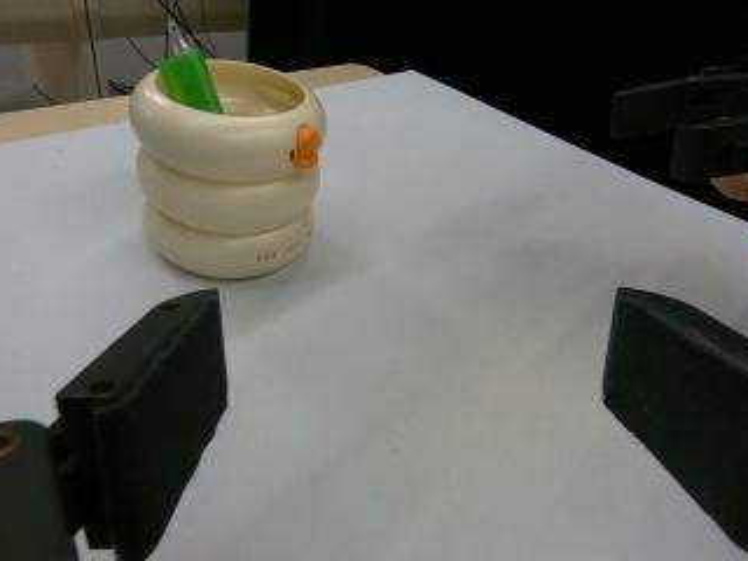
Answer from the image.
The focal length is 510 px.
* **estimated depth of the green plastic marker:** 26.3 cm
* **depth reading for the cream ringed ceramic pen holder:** 24.6 cm
* **true width of the cream ringed ceramic pen holder:** 9.7 cm
* **the green plastic marker at [185, 73] ↔ the cream ringed ceramic pen holder at [225, 167] distance:** 6.1 cm
